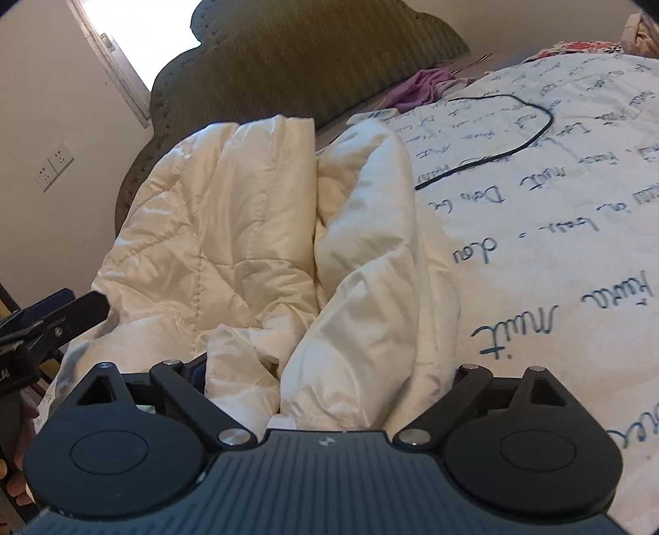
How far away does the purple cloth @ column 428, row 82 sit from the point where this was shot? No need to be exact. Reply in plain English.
The camera's distance to the purple cloth @ column 428, row 82 comes out to 68 cm.
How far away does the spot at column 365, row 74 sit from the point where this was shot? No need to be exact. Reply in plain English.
The camera's distance to the spot at column 365, row 74 comes out to 115 cm.
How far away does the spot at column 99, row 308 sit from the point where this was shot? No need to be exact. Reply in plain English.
The camera's distance to the spot at column 99, row 308 comes out to 14 cm.
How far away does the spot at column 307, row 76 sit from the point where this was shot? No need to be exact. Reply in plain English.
The camera's distance to the spot at column 307, row 76 comes out to 104 cm.
